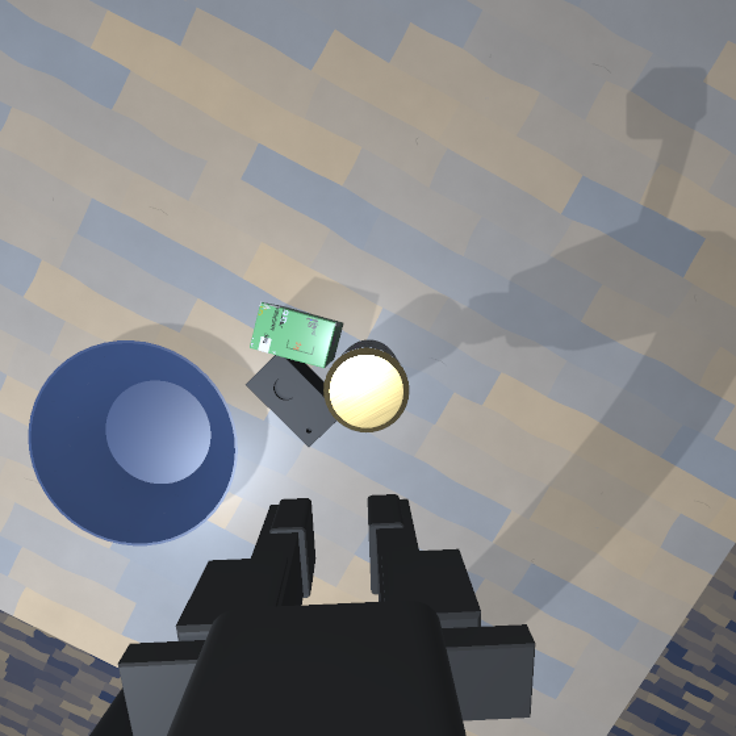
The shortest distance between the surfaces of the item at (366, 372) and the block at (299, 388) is 1.2 cm.
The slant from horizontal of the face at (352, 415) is 1°.
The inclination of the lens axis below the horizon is 84°.
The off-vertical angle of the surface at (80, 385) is 41°.
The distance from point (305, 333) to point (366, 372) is 7.3 cm.
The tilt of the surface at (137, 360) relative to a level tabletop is 49°.
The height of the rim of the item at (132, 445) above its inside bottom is 4.2 cm.
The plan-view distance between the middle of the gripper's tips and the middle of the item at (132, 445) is 19.1 cm.
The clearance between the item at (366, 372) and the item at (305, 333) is 0.6 cm.
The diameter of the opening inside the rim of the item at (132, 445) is 17.1 cm.
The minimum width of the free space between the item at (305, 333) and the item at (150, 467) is 5.0 cm.
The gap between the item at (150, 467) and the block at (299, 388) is 2.2 cm.
